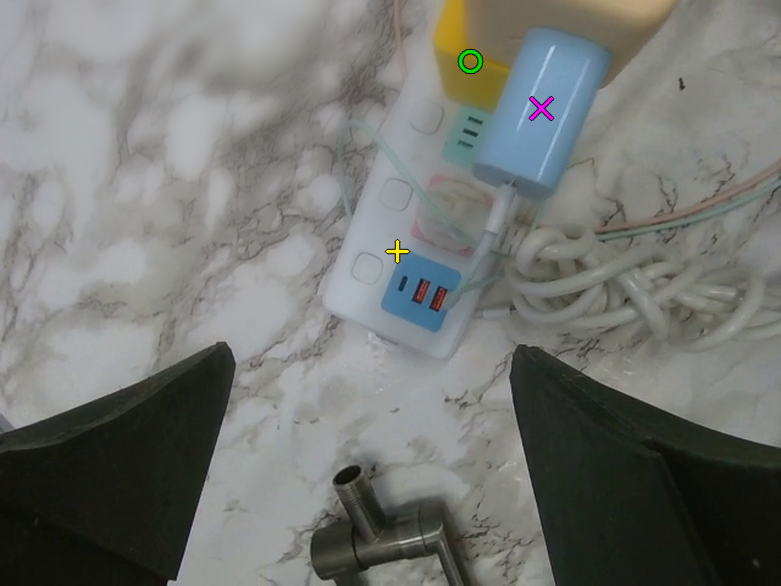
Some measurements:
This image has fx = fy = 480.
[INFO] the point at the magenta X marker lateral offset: Right: 5.0 cm.
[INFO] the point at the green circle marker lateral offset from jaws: Right: 3.6 cm.
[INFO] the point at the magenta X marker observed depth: 13.9 cm.
